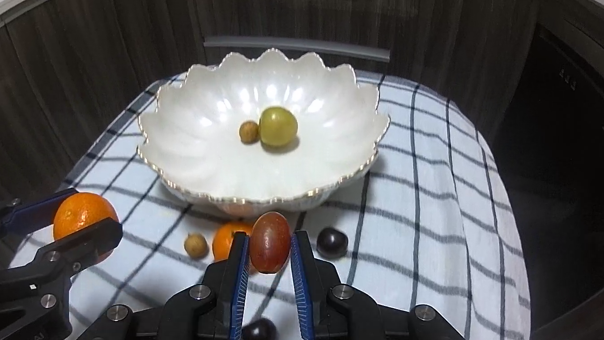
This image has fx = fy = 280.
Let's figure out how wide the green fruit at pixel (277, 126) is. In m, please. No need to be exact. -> Looks like 0.04 meters.
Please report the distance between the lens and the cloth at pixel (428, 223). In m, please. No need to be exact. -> 0.24 meters, roughly.
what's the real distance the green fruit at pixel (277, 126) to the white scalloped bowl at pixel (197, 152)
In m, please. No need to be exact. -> I'd say 0.11 meters.
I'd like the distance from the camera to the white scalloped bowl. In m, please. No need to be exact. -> 0.34 meters from the camera.
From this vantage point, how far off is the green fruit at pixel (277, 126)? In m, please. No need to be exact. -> Looks like 0.31 meters.
